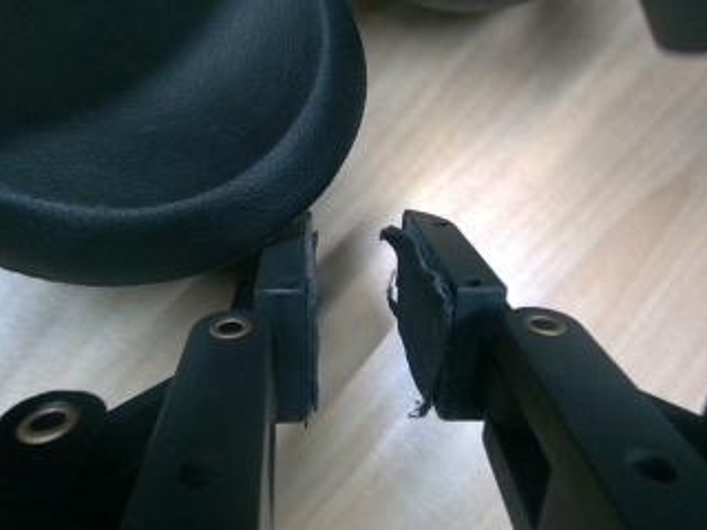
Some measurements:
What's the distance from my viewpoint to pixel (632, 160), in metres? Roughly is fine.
0.14
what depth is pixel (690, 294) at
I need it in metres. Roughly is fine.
0.14
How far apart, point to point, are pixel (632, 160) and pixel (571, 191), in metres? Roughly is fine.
0.02
